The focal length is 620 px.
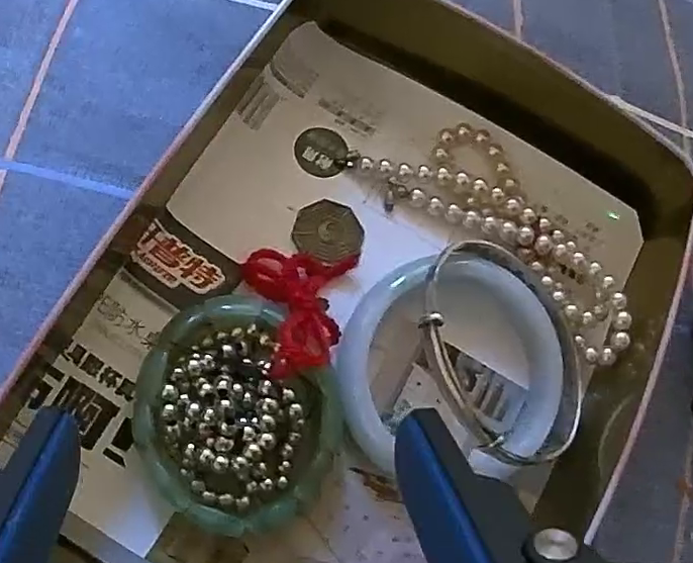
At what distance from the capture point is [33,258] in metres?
0.181

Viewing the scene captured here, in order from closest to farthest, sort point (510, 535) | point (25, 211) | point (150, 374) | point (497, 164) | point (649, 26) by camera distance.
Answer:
point (510, 535), point (150, 374), point (25, 211), point (497, 164), point (649, 26)

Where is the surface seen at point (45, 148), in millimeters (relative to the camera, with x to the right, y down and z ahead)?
(-102, -46, 191)

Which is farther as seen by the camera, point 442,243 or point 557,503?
point 442,243

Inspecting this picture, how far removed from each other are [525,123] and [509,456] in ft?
0.380

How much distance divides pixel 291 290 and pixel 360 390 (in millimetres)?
35

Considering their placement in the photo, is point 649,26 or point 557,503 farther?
point 649,26

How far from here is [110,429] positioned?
0.557 ft

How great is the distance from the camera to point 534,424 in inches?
7.42

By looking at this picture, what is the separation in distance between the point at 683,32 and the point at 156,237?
274 millimetres

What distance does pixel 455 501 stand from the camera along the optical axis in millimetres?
93

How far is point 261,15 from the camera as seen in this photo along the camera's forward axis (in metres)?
0.221

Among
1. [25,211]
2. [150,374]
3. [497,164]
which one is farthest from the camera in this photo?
[497,164]

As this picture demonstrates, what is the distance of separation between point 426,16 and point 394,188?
5.9 cm

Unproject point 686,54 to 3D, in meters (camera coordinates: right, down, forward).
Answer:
(0.176, -0.109, 0.264)

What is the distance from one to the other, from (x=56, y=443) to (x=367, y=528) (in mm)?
111

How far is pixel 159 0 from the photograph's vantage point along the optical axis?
0.705 feet

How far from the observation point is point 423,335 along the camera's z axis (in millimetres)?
199

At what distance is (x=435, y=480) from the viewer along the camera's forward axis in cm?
10.0

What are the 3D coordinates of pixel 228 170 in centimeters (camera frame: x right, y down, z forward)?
(-3.8, -3.6, 19.7)

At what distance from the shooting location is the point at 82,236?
7.32 inches

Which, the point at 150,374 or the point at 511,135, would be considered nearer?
the point at 150,374

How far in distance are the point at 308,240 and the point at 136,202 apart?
66 mm
